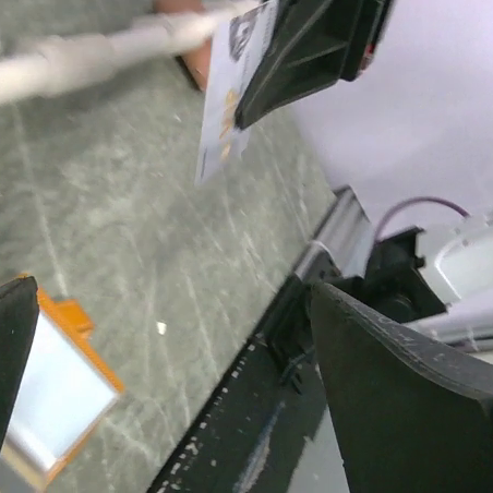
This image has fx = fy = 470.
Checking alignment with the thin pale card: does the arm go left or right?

Right.

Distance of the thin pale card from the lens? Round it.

21 centimetres.

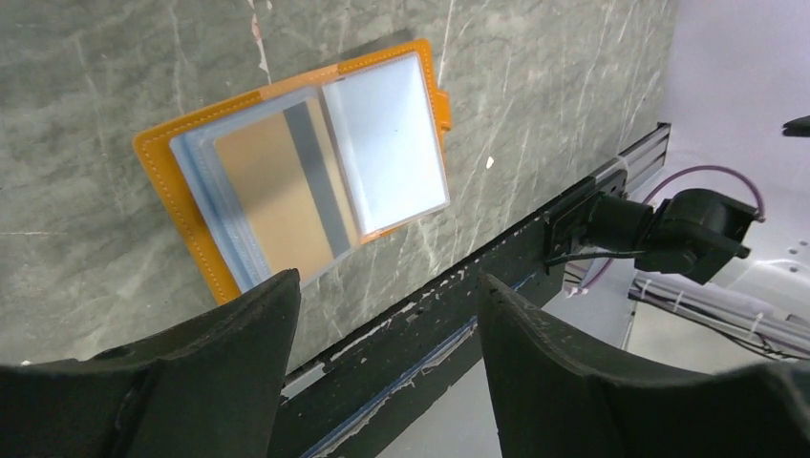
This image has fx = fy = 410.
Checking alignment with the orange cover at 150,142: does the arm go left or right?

Left.

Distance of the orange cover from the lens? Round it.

16 centimetres.

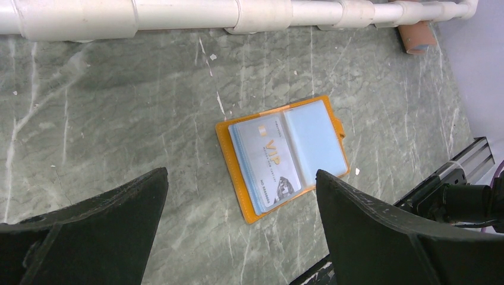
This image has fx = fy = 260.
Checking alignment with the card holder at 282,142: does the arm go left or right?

Right.

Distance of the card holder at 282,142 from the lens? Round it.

28 centimetres.

